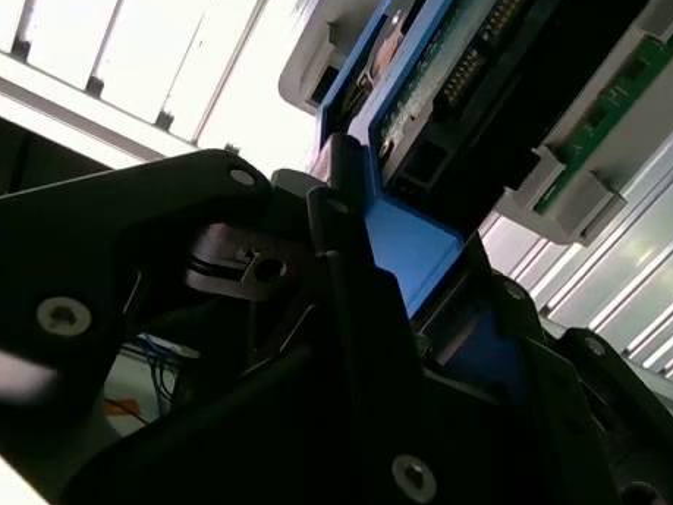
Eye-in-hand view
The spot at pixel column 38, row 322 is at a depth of 6.8 centimetres.
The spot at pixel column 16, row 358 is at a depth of 6.5 centimetres.
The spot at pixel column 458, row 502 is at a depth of 7.3 centimetres.
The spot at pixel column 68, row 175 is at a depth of 124.5 centimetres.
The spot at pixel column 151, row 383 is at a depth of 138.6 centimetres.
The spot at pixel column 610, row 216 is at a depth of 32.6 centimetres.
